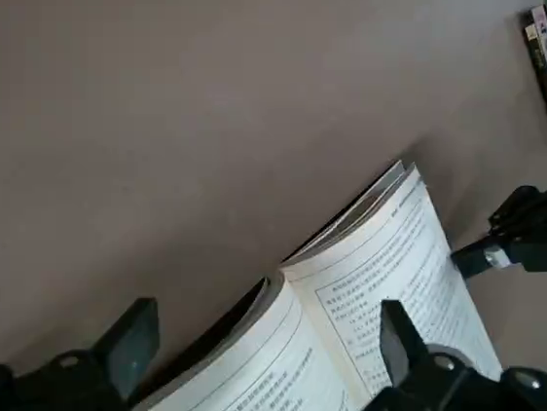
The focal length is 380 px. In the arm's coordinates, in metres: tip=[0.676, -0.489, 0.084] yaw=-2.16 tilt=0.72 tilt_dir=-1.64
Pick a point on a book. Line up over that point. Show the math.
Book: at (302, 352)
Where the gripper would land: (194, 292)
Gap right in the image ≈ 0.055 m
Gap up in the image ≈ -0.033 m
Image right, in the arm's axes = (cos(yaw), sin(yaw)) = (cos(-2.16), sin(-2.16)) = (-0.556, -0.831)
Image up, in the arm's axes = (-sin(yaw), cos(yaw)) = (0.831, -0.556)
Move = gap right × image right + gap up × image up = 0.055 × (-0.556, -0.831) + (-0.033) × (0.831, -0.556) = (-0.058, -0.027) m
Goal = tip + move = (0.676, -0.489) + (-0.058, -0.027) = (0.618, -0.516) m
Distance to move = √((-0.058)² + (-0.027)²) = 0.064 m
Lined up to begin with (within 0.02 m)? 0.064 ≥ 0.02, so no
